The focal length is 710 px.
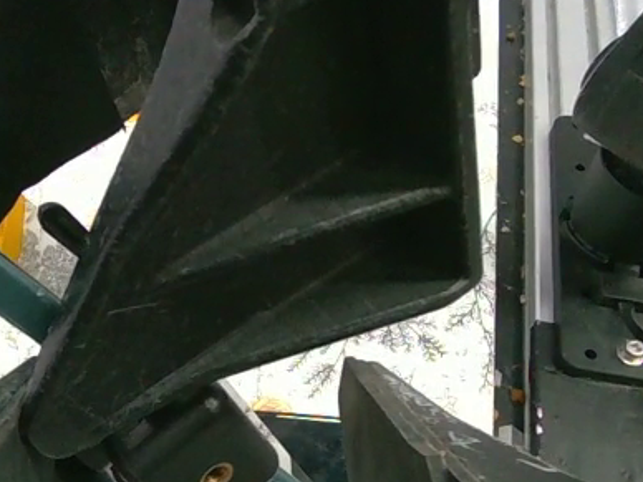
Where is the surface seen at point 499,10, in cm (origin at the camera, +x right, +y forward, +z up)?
(14.2, 61.8, 18.7)

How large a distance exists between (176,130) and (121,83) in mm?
92

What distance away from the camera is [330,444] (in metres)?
0.359

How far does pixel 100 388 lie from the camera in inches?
4.12

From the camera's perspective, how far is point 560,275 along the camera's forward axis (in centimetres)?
43.0

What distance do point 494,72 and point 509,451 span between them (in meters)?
0.502

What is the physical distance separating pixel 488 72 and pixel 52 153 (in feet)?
1.472

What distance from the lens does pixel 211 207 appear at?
3.89 inches

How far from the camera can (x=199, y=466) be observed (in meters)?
0.136

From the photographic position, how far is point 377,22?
95mm

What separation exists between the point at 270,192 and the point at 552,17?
0.560 m

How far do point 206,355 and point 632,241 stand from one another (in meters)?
0.355

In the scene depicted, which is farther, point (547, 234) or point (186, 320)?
point (547, 234)

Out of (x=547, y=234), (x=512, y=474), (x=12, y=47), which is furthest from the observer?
(x=547, y=234)

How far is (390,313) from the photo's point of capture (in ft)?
0.392

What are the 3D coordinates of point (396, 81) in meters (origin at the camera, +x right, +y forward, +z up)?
(0.010, 0.100, 0.021)

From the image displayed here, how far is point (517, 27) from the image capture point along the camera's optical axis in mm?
604

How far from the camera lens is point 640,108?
0.351 metres

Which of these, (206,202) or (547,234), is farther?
(547,234)

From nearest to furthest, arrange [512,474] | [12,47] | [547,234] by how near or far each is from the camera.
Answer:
[512,474] < [12,47] < [547,234]

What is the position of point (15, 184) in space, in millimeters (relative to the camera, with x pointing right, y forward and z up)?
(-75, 167, 14)

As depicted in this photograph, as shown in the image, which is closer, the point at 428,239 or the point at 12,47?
the point at 428,239
